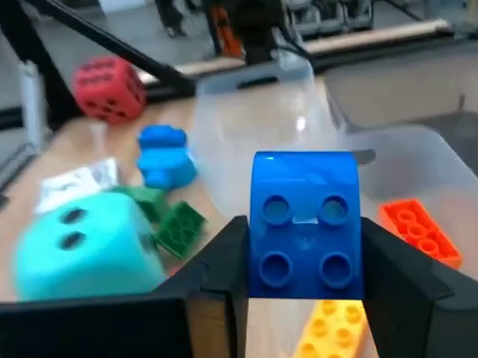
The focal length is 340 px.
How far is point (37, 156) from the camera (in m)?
0.497
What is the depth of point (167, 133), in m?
0.420
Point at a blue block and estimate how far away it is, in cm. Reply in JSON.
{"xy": [305, 263], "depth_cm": 9.1}
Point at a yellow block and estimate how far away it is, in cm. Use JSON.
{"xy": [331, 337], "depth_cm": 19.3}
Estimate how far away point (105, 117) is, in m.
0.527
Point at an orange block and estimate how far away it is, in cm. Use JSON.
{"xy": [405, 219], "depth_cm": 25.8}
